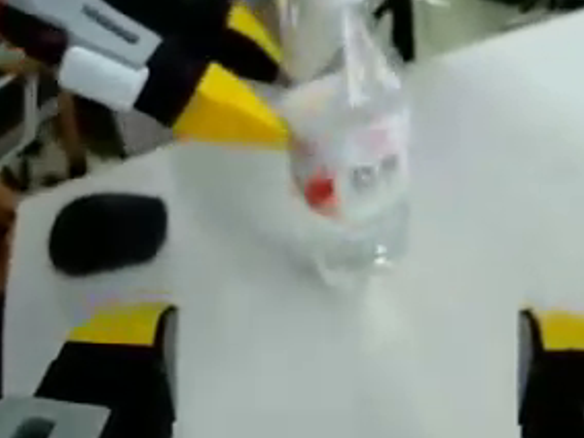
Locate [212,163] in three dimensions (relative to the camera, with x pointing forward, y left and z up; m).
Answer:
(0.369, 0.068, 0.046)

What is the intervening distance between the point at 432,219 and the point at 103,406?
0.794ft

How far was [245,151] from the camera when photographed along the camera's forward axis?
375mm

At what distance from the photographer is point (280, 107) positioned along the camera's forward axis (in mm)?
182

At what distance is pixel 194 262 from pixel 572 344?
0.238 m

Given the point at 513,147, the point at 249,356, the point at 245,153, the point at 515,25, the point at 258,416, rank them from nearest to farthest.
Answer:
the point at 258,416 < the point at 249,356 < the point at 513,147 < the point at 245,153 < the point at 515,25

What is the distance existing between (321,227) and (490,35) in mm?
2696

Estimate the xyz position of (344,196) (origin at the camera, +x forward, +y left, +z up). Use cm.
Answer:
(19.6, -2.4, 1.0)

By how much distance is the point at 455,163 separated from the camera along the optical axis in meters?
0.314

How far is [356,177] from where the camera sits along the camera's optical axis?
18.9cm

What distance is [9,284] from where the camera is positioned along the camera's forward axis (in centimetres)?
28.4

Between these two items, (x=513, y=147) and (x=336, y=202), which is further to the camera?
(x=513, y=147)

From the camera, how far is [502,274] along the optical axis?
0.756ft

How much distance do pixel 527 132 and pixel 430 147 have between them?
0.291ft

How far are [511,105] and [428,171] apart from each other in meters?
0.132

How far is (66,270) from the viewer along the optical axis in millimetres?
287

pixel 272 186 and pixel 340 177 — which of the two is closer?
pixel 340 177

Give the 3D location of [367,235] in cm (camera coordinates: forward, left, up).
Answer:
(21.6, -3.7, -0.9)

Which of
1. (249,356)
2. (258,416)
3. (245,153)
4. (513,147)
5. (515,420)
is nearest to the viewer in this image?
(515,420)

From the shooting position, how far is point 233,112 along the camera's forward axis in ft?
0.532

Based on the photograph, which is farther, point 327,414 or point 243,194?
point 243,194

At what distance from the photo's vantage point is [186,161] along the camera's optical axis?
0.375 metres

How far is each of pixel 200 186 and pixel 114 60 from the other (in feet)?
0.690
